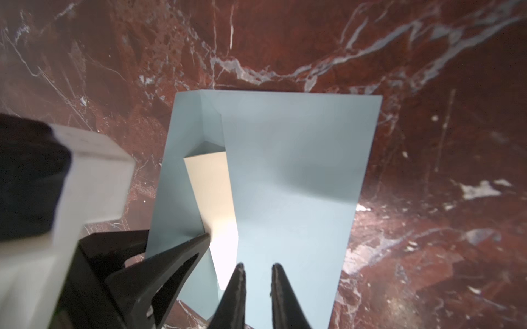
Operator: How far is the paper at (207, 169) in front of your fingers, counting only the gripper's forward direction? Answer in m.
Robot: 0.065m more.
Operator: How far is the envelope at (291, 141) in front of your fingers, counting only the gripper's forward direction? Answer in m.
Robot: 0.049m more.
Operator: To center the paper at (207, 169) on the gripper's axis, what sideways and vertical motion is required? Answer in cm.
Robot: The alignment correction needed for the paper at (207, 169) in the gripper's frame is 4.0cm to the left and 2.1cm up.
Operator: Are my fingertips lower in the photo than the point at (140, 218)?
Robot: Yes.
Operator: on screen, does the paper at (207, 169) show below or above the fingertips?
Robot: The paper at (207, 169) appears above the fingertips in the picture.
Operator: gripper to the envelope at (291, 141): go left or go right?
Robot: I'm going with right.
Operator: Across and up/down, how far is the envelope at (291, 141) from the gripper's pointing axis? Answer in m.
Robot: Move the gripper 0.021m to the right and 0.048m up.
